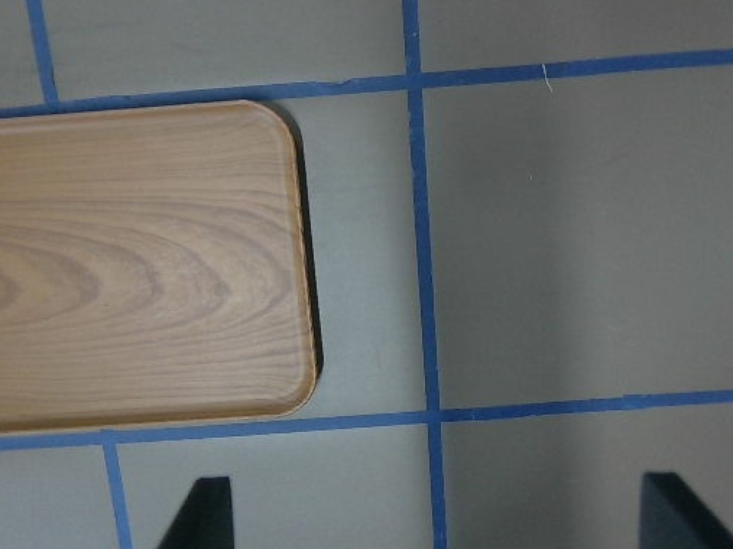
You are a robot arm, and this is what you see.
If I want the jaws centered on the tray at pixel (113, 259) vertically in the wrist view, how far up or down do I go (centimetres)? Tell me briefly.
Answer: Approximately 1.9 cm up.
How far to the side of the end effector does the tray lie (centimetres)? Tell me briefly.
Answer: 19.9 cm left to line up with the tray.
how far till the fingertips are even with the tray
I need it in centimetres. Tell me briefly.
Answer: Approximately 31.2 cm.
